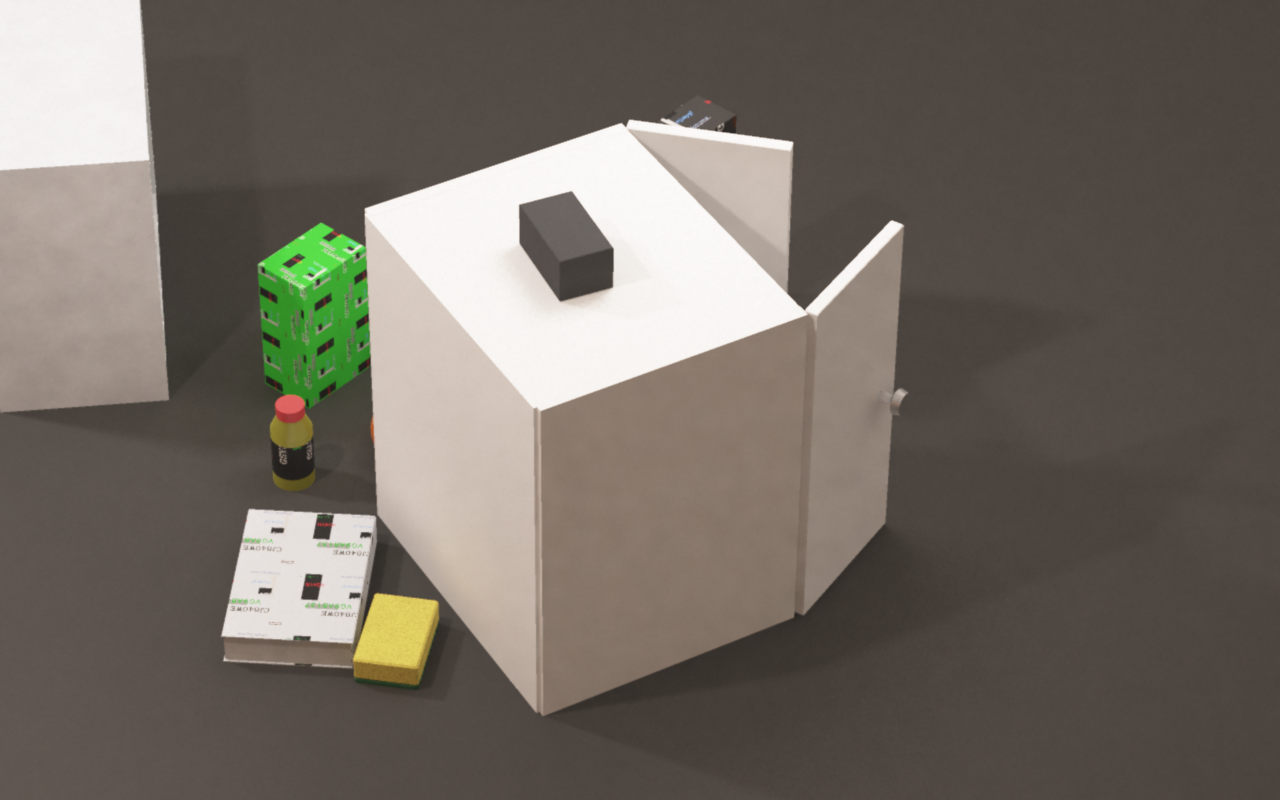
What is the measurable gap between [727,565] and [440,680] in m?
0.308

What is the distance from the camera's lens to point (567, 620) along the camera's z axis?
3994 mm

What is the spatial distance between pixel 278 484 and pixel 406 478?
20.1cm

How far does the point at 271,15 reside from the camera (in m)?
4.989

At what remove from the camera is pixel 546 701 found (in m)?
4.046

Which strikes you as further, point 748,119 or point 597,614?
point 748,119

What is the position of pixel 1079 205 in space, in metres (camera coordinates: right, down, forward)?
(0.503, -0.223, 4.709)

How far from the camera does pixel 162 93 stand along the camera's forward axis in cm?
486.2

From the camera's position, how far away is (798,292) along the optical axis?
15.027 feet

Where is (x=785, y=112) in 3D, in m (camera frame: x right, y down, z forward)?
(0.171, -0.338, 4.844)

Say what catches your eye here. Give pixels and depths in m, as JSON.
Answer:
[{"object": "bottle", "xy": [292, 445], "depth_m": 4.273}, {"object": "book", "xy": [300, 589], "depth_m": 4.144}]

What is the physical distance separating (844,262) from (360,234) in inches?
21.57

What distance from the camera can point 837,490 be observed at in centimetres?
412.8

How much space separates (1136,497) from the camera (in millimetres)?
4317

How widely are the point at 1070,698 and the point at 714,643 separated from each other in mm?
359

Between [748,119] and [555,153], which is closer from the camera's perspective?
[555,153]

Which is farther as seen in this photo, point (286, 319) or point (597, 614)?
point (286, 319)

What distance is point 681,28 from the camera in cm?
497.6
